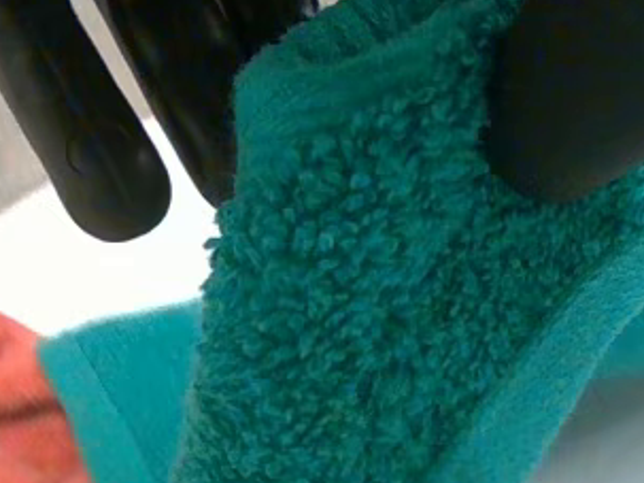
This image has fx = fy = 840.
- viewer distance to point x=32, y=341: 17.3 in.
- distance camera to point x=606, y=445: 10.5 in.
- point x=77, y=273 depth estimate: 20.7 in.
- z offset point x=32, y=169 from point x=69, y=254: 5.0 in.
